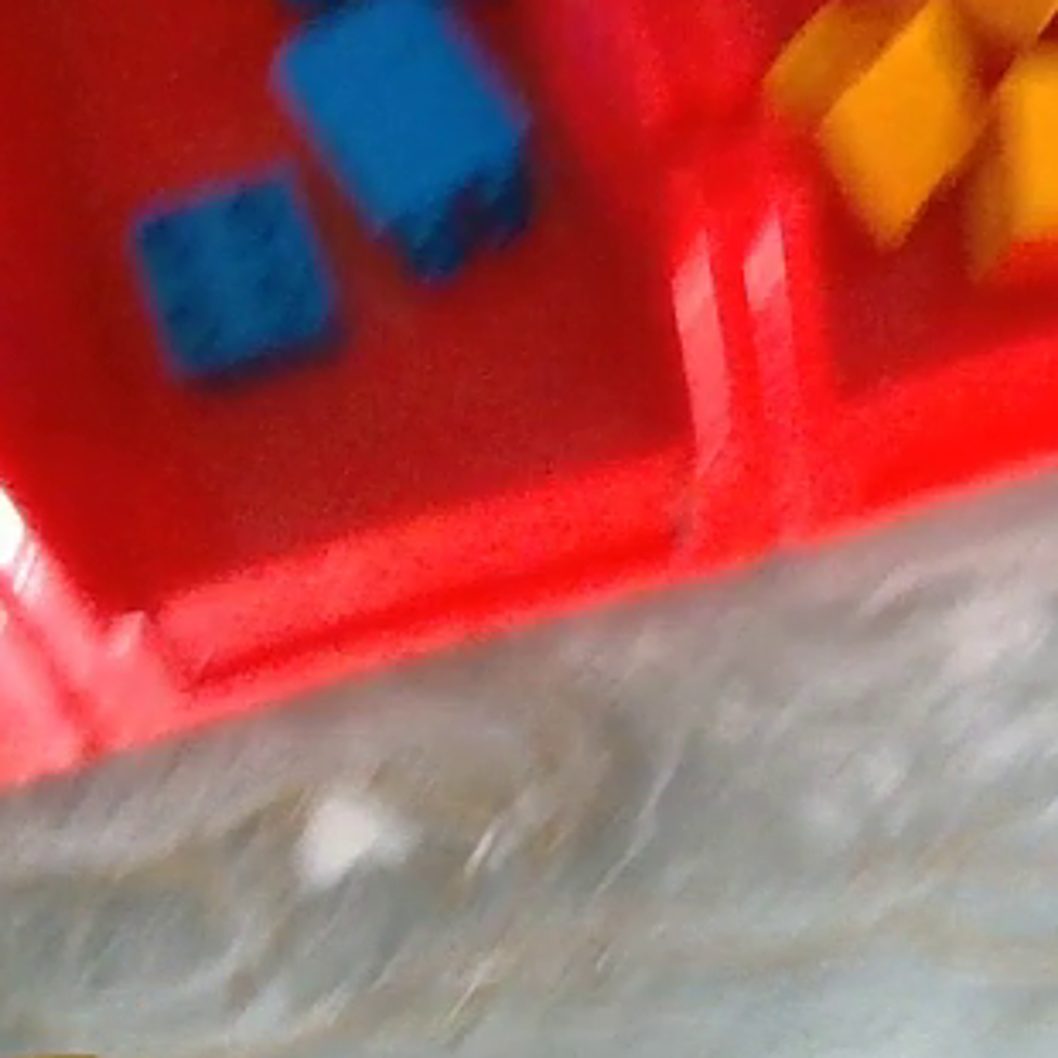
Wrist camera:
1. Tap the blue lego seen at (x=390, y=87) on its right side, camera view. Does the blue lego seen at (x=390, y=87) end up farther or closer, relative to the yellow block seen at (x=882, y=80)?
[A] farther
[B] closer
A
2. Imagine wiping the image blank with a sideways stroke beginning at the left border. Does the yellow block seen at (x=882, y=80) vanish ahead of the centre point?
[A] yes
[B] no
B
